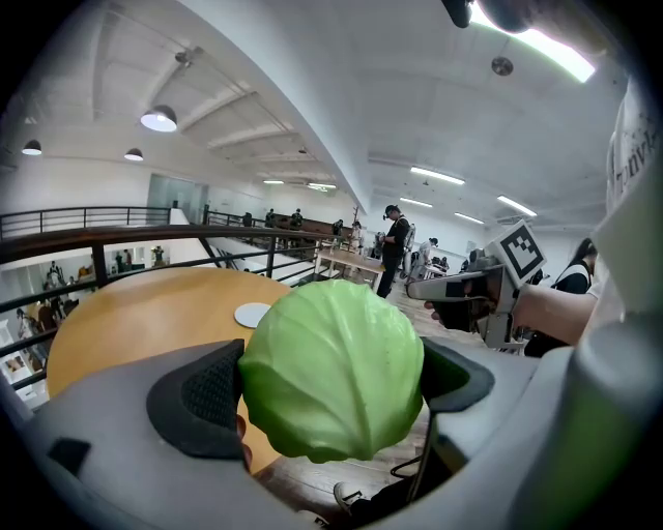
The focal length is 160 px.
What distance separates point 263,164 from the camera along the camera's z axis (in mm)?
6070

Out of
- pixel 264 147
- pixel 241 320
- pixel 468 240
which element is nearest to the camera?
pixel 241 320

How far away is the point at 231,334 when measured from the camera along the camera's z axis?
40.6cm

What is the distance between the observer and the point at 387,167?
4614 mm

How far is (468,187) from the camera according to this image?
13.192 feet

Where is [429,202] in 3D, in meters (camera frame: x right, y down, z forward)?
(4.318, -2.739, 6.024)

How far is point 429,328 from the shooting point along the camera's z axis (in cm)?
225.2

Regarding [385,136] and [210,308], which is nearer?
[210,308]

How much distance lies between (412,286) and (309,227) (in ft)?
21.861

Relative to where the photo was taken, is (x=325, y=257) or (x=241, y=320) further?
(x=325, y=257)

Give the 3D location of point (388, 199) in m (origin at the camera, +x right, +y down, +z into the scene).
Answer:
(2.599, -2.958, 6.602)

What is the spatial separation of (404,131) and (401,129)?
3.64 inches

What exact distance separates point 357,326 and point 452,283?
0.603 feet

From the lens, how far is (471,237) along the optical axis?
6.021 metres

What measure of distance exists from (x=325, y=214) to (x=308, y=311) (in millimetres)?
7021

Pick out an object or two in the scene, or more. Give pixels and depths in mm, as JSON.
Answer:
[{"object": "cabbage", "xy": [332, 369], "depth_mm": 54}]

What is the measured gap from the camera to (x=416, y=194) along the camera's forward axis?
6.038m

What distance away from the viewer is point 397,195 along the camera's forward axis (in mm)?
6437
